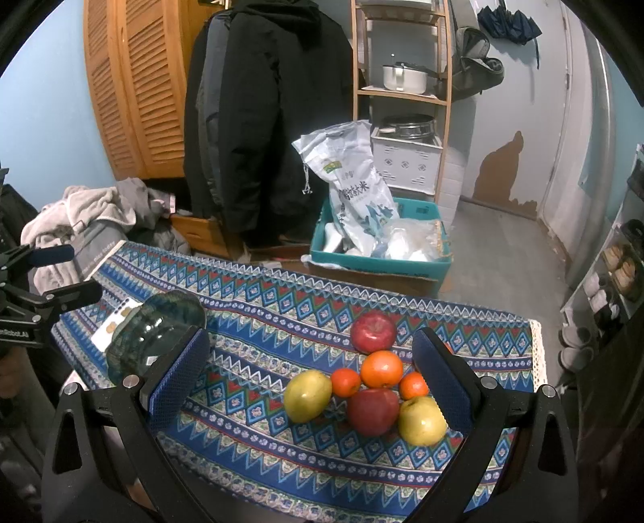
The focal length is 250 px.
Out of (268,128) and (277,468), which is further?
(268,128)

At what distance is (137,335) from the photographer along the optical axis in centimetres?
40.5

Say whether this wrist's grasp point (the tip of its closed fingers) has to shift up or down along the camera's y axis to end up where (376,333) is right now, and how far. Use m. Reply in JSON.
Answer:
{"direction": "down", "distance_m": 0.071}

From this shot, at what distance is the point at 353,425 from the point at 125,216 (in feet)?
3.064

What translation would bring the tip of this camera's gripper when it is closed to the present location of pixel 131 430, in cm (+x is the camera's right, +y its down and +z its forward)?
(-5.1, 1.1, -8.6)

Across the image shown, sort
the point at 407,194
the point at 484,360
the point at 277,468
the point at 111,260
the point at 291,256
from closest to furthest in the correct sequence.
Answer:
the point at 277,468
the point at 484,360
the point at 111,260
the point at 407,194
the point at 291,256

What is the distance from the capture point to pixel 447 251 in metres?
0.541

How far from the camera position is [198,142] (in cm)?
63.3

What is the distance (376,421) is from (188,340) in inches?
10.41

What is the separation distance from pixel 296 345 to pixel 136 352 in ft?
1.079

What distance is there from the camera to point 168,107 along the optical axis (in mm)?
643

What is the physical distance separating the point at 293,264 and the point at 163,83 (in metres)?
0.813

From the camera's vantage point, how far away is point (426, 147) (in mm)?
613

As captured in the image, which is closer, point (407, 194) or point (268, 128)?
point (268, 128)

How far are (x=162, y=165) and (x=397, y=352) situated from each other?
3.390 feet

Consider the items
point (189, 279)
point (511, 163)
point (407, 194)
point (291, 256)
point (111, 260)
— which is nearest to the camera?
point (189, 279)

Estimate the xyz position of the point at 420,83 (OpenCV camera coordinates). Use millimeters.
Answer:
(335, -544, 565)

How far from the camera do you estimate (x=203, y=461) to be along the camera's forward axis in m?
0.235

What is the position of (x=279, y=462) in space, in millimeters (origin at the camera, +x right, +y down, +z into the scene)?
(-43, 273, 251)

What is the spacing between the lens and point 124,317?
0.448m

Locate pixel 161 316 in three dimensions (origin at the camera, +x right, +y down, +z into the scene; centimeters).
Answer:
(-30.6, 11.4, 43.3)

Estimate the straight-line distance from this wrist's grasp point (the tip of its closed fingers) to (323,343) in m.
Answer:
0.293

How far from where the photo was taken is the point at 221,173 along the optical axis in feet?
2.058

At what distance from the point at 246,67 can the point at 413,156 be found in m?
0.530

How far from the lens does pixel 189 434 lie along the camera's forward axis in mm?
264

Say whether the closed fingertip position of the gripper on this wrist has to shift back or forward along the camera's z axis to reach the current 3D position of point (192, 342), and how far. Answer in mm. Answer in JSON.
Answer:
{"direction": "back", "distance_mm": 37}
